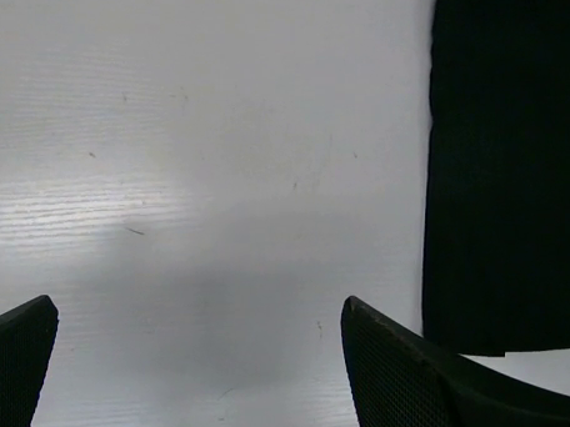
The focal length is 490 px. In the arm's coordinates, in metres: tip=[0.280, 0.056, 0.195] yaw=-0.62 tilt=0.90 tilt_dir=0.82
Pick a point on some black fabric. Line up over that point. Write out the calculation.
Black fabric: at (519, 259)
Where the gripper would land: (162, 275)
Error right in the image ~ 0.271 m
Error up in the image ~ 0.011 m
Image right, in the arm's axes = (cos(yaw), sin(yaw)) = (cos(-0.62), sin(-0.62)) = (0.814, -0.581)
Image up, in the arm's axes = (-sin(yaw), cos(yaw)) = (0.581, 0.814)
Move = error right * image right + error up * image up = 0.271 * (0.814, -0.581) + 0.011 * (0.581, 0.814) = (0.227, -0.148) m
Target = tip + move = (0.280, 0.056) + (0.227, -0.148) = (0.507, -0.092) m
Distance to move = sqrt(0.227**2 + (-0.148)**2) = 0.271 m
Lined up already (within 0.02 m)? 0.271 >= 0.02, so no
